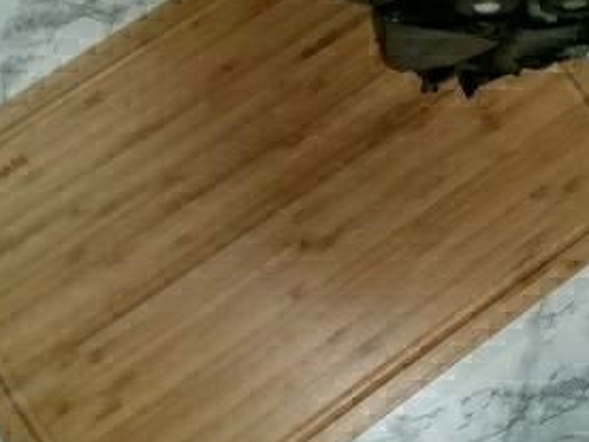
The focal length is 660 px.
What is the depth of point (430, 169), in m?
0.41
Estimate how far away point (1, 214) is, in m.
0.41
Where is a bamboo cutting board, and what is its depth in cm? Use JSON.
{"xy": [233, 231], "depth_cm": 40.3}
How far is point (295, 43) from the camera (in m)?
0.43
